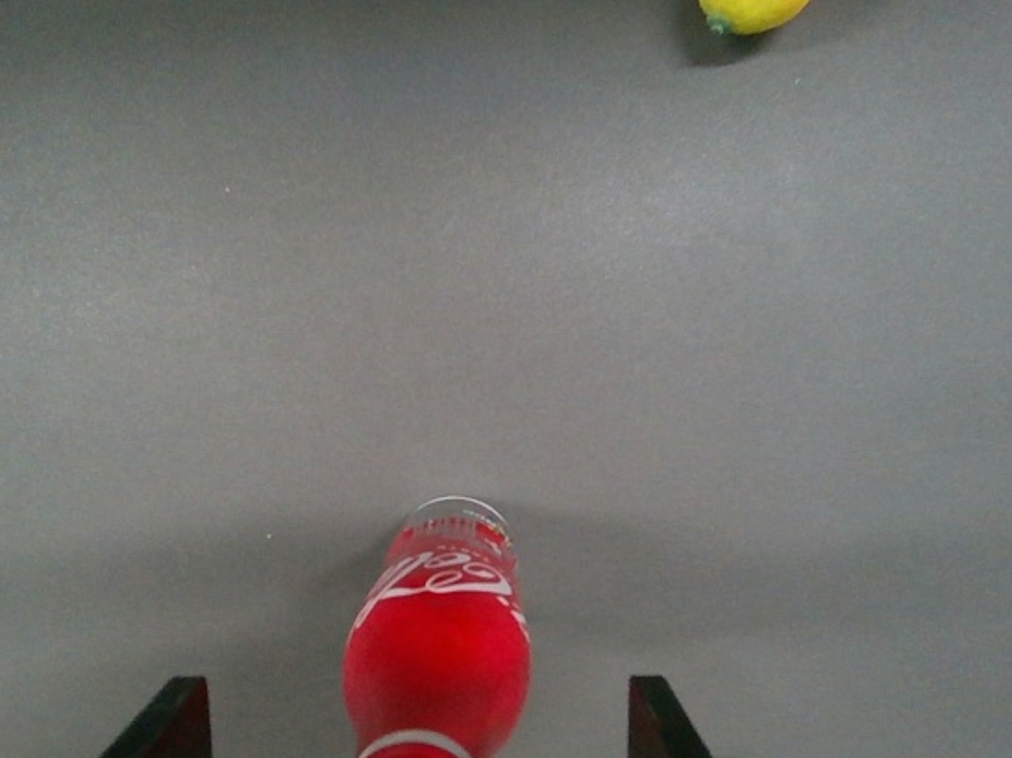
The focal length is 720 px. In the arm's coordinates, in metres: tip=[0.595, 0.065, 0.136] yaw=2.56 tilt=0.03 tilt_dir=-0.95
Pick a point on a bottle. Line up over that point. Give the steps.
Bottle: at (431, 655)
Going straight down, the gripper lands at: (411, 689)
Error right in the picture: about 0.003 m
Error up in the picture: about 0.002 m
Picture right, in the arm's axes = (cos(yaw), sin(yaw)) = (cos(2.56), sin(2.56)) = (-0.836, 0.549)
Picture up, in the arm's axes = (-sin(yaw), cos(yaw)) = (-0.549, -0.836)
Move = error right * picture right + error up * picture up = 0.003 * (-0.836, 0.549) + 0.002 * (-0.549, -0.836) = (-0.004, 0.000) m
Target = tip + move = (0.595, 0.065) + (-0.004, 0.000) = (0.591, 0.065) m
Distance to move = sqrt((-0.004)^2 + 0.000^2) = 0.004 m
Already lined up (within 0.02 m)? 0.004 < 0.02, so yes
